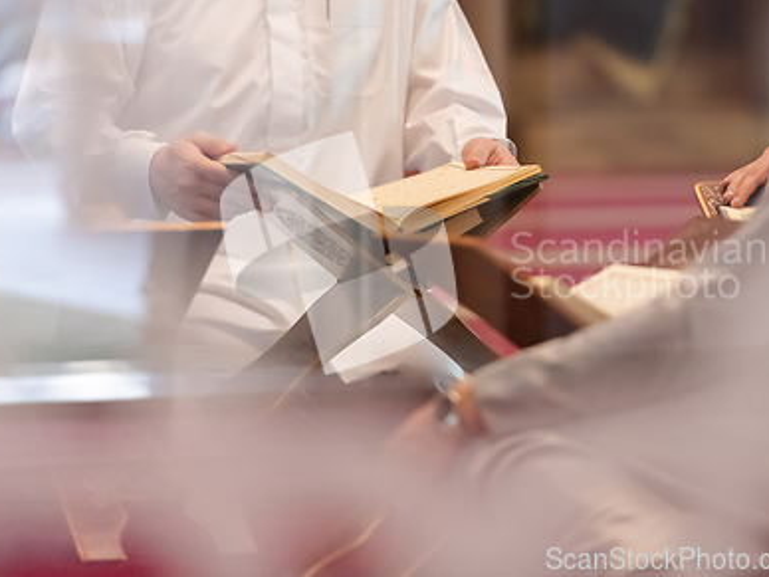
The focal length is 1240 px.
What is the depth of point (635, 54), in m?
1.413
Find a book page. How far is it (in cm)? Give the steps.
Location: (440, 185)
Edge pixels: (373, 197), (534, 167)
Size in pixels = √((534 − 373)² + (197 − 167)²) = 164 px
Physical size ≈ 18.1 cm
Depth = focal length × physical size / size in pixels = 1240 × 18.1 / 164 = 136.9 cm
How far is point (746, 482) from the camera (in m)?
1.289
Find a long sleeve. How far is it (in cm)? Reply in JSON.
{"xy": [92, 74], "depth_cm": 148.9}
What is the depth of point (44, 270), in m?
1.401
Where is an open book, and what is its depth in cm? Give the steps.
Location: (407, 193)
Edge pixels: (220, 161), (526, 201)
Size in pixels = √((526 − 220)² + (201 − 161)²) = 309 px
Physical size ≈ 32.9 cm
Depth = focal length × physical size / size in pixels = 1240 × 32.9 / 309 = 132.0 cm
